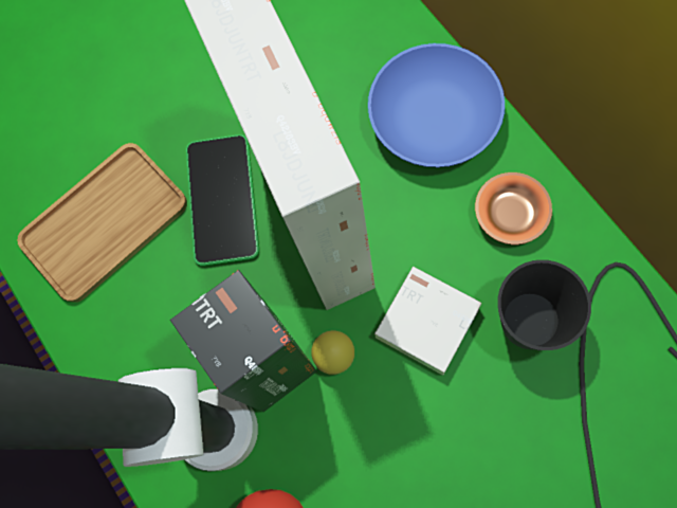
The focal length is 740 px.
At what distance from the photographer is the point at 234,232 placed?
2.614ft

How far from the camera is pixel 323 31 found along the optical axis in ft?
2.841

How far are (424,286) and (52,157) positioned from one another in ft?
1.462

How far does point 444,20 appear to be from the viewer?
49.41 inches

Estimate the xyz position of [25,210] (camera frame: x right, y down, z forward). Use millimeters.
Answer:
(-346, -49, 833)

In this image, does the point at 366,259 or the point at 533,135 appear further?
the point at 533,135

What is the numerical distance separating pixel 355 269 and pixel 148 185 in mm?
283

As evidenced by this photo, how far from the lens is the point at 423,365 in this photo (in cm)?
74.9

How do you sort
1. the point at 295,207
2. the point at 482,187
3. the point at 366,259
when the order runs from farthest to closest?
the point at 482,187 → the point at 366,259 → the point at 295,207

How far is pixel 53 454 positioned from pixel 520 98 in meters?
1.083

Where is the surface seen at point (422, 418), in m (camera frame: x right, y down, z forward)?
(0.083, 0.163, 0.734)

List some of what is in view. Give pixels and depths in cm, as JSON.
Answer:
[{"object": "tray", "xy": [102, 222], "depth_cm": 81.8}, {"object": "box", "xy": [242, 344], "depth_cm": 57.8}, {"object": "ball", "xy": [332, 352], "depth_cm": 71.7}, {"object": "phone", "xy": [221, 200], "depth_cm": 80.8}]

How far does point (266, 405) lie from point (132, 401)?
0.829 ft

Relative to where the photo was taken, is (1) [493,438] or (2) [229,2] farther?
(1) [493,438]

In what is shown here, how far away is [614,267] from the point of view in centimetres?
75.7

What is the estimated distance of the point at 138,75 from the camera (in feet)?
2.852

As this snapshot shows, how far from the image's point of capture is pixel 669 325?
734 millimetres

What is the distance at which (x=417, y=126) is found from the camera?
81.8 cm
